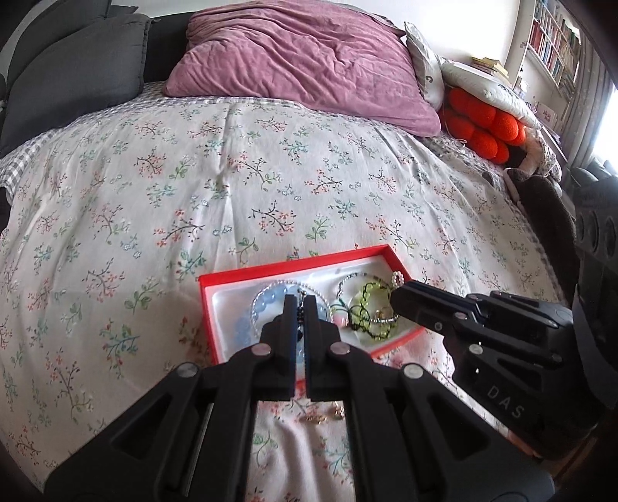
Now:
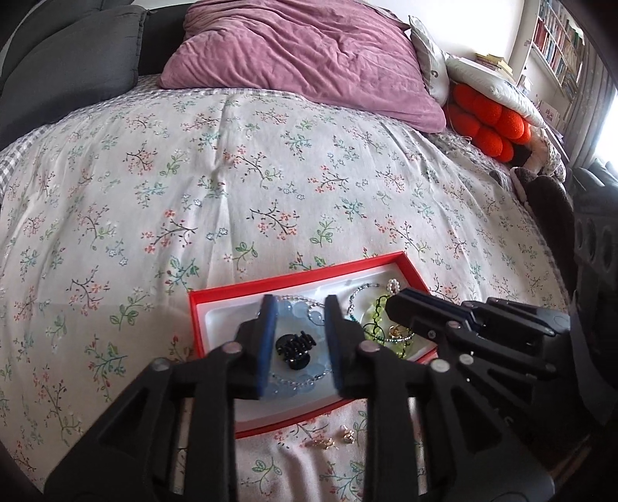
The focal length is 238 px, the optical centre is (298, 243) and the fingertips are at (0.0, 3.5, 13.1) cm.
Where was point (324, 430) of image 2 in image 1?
[316, 406]
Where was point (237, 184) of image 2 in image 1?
[240, 186]
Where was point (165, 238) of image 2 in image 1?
[176, 233]
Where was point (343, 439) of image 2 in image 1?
[334, 416]
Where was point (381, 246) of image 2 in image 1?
[371, 242]
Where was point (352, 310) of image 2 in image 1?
[341, 294]
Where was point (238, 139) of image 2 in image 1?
[241, 146]
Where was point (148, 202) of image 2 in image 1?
[159, 202]
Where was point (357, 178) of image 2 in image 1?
[350, 181]
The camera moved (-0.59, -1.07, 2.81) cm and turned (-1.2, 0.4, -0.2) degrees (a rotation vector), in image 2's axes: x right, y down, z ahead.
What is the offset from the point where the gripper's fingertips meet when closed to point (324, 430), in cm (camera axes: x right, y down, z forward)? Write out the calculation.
In image 1: (316, 406)
Lens distortion: too large to triangulate
Depth by eye: about 13.8 cm
Right of the camera: about 1.9 cm
Down from the camera: about 14.2 cm
Offset = (right, down, depth) - fingertips = (1.9, 14.2, 13.8) - (0.0, 3.5, 13.1) = (1.9, 10.7, 0.7) cm
Between the fingers? no
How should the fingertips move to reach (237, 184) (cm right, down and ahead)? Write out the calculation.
In image 1: (240, 186)
Lens distortion: small
Corrected for the turn = (240, 186) rotated by (1.2, -0.4, 0.2) degrees = (238, 180)
Disparity in y = 180 - 184 = -4 px, too small to triangulate
Depth by eye: about 27.3 cm
Right of the camera: about -7.4 cm
Down from the camera: about -7.1 cm
Offset = (right, down, depth) - fingertips = (-7.4, -7.1, 27.3) - (0.0, 3.5, 13.1) = (-7.4, -10.6, 14.2) cm
Between the fingers? no
